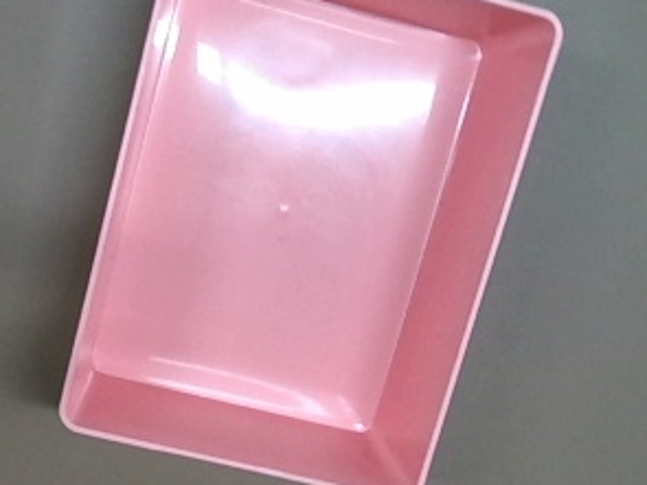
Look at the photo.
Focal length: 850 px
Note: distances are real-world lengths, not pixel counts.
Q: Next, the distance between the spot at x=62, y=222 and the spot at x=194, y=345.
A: 5.2 in.
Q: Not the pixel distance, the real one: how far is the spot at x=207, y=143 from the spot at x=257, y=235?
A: 3.0 in.
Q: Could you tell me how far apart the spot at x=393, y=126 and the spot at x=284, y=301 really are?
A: 5.9 in.
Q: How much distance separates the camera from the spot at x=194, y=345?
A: 24.5 in.
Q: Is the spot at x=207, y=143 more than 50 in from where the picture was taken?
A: Nope.
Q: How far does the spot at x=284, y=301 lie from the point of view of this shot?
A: 24.8 in.
